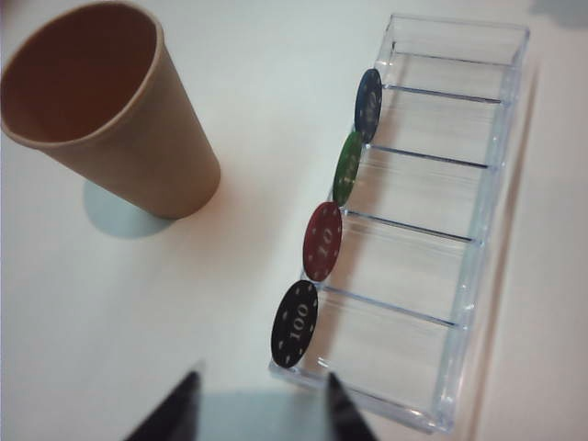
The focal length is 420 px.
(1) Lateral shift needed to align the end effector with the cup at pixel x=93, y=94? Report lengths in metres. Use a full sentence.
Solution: Laterally, the cup at pixel x=93, y=94 lies away from the gripper tips by 0.097 m left.
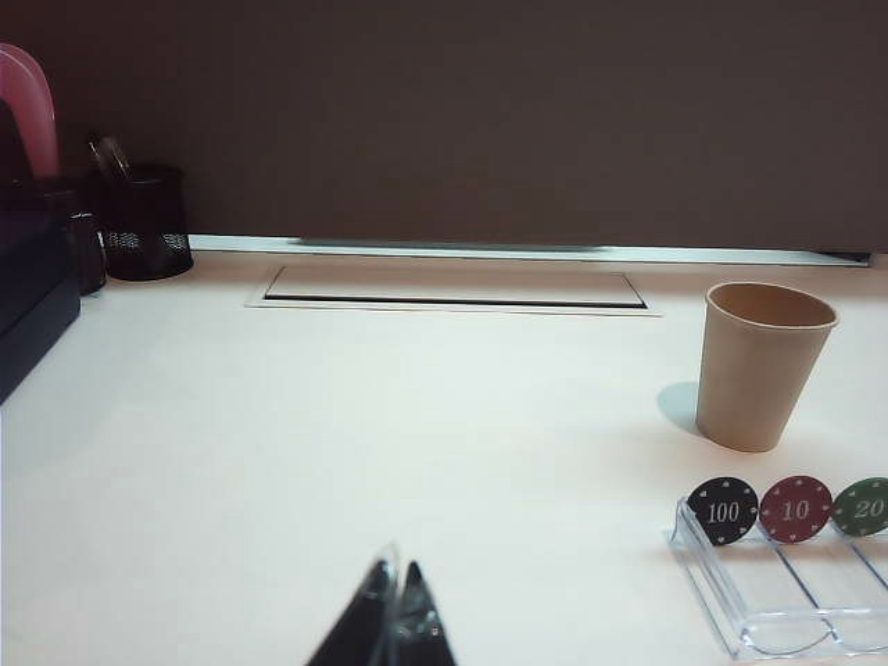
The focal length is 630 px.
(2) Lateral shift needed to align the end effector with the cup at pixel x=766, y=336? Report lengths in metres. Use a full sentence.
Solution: Laterally, the cup at pixel x=766, y=336 lies away from the gripper tips by 0.185 m right.
